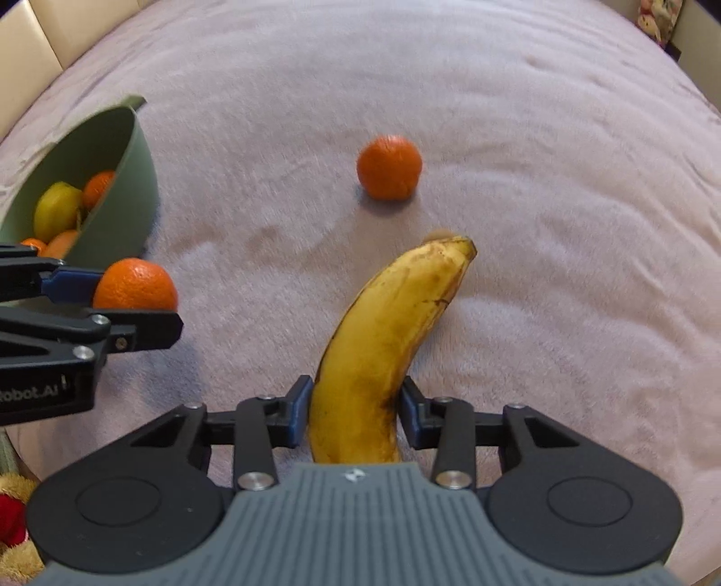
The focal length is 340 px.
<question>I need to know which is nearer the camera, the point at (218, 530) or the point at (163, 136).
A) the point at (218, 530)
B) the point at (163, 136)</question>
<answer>A) the point at (218, 530)</answer>
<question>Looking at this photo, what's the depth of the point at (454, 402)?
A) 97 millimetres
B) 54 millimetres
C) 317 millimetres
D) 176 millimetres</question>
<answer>A) 97 millimetres</answer>
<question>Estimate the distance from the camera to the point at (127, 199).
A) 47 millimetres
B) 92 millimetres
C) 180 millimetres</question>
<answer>C) 180 millimetres</answer>
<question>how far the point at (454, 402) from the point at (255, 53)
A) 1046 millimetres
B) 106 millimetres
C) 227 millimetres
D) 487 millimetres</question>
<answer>D) 487 millimetres</answer>
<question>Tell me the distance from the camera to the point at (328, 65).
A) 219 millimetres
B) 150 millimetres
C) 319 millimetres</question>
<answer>C) 319 millimetres</answer>
